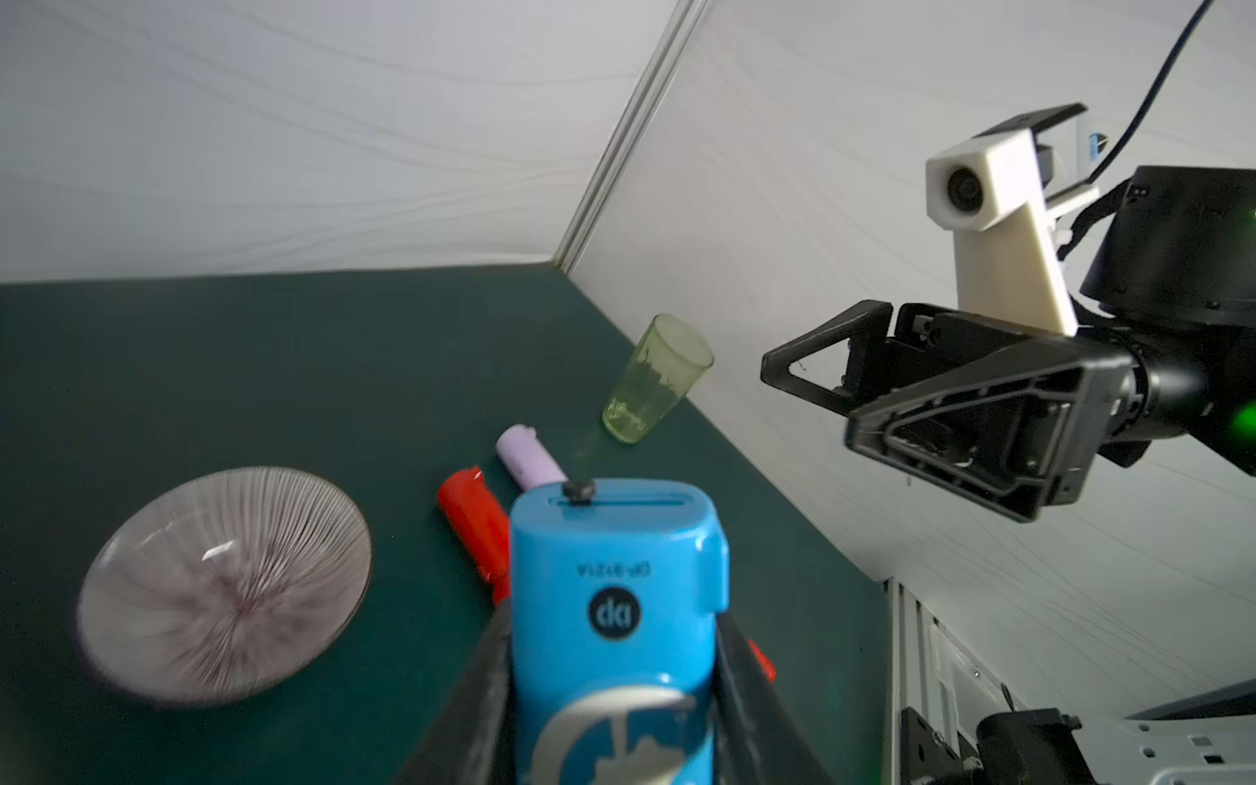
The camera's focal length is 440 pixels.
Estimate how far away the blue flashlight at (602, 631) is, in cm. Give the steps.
True size ≈ 3.4 cm
Opposite edges: (511, 631), (716, 631)
Size in the image = 716 − 511 = 205 px
Depth = focal length × true size / size in the image = 440 × 3.4 / 205 = 7.3 cm
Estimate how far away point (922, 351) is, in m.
0.228
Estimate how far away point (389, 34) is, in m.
0.390
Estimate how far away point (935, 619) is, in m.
0.638
